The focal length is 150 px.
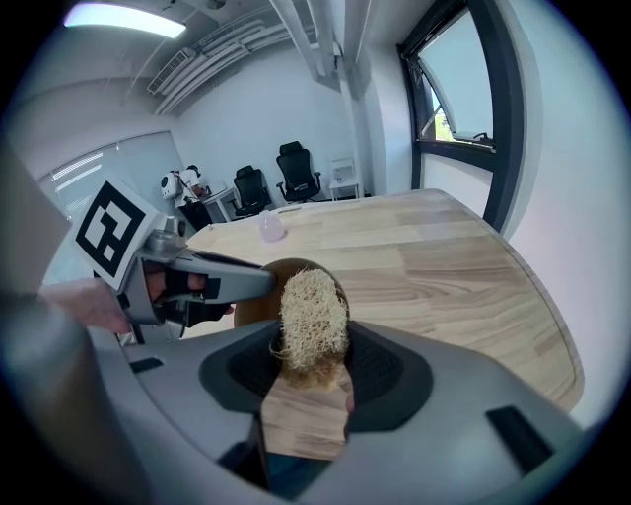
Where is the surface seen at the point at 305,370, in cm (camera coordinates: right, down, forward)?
(-0.6, 6.9, 7.2)

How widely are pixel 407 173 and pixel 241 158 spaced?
251.8 centimetres

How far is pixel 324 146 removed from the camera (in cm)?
196.7

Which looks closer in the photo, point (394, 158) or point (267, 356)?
point (267, 356)

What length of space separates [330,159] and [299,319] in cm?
245.4

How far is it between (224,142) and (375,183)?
257.7 centimetres

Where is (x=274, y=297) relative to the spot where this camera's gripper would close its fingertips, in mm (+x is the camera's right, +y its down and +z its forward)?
(-41, 2, 58)

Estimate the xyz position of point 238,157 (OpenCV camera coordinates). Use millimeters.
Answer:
(-1349, -1602, 2150)

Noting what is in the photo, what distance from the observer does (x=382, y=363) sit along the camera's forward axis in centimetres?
5.4

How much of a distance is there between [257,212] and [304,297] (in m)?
2.412

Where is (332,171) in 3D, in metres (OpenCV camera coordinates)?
(0.254, -1.215, 2.123)

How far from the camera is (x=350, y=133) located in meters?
1.556

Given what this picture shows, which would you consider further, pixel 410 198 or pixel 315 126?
pixel 315 126

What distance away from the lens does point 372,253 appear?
31.9 centimetres

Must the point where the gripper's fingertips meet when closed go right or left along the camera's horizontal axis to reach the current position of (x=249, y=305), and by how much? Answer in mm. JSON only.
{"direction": "left", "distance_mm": 69}

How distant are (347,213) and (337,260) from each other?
0.240 metres

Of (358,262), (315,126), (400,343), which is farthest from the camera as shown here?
(315,126)

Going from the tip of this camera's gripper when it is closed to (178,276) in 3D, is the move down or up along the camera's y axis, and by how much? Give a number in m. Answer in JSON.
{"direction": "up", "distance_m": 0.032}

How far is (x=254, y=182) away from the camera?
227.8cm

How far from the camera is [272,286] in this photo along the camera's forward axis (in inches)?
6.07

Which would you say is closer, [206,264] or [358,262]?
[206,264]

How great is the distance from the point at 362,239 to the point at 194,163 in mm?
3557

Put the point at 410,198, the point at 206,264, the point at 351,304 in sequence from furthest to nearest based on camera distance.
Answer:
the point at 410,198 → the point at 351,304 → the point at 206,264

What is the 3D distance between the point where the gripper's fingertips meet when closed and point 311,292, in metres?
0.021

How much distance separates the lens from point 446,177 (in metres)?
0.786

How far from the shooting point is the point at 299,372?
7.2 centimetres

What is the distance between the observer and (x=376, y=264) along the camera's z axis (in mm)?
292
